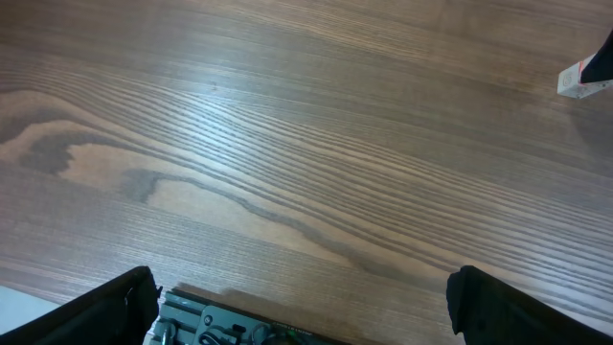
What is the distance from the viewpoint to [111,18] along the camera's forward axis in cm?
42.2

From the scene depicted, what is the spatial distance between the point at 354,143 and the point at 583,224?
0.28 meters

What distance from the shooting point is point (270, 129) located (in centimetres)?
39.0

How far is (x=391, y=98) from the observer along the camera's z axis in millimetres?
390

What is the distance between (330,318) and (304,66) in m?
0.31

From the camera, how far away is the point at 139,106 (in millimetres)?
401

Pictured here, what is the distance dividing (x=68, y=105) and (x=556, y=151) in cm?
62.1

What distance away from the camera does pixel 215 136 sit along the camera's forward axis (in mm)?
391

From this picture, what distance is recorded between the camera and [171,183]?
0.39 metres

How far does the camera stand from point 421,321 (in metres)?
0.35

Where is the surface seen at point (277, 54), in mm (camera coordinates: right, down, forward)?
(-40, -155, 404)

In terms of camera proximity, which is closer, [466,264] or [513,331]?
[513,331]

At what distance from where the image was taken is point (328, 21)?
1.338ft

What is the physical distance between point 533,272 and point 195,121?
17.45 inches

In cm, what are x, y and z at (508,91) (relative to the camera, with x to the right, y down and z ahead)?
(25.0, -10.2, 38.6)

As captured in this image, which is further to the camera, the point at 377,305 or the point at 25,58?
the point at 25,58

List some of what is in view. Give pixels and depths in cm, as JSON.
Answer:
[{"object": "pale cube", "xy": [568, 80], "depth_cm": 36.7}]

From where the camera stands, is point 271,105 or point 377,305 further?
point 271,105
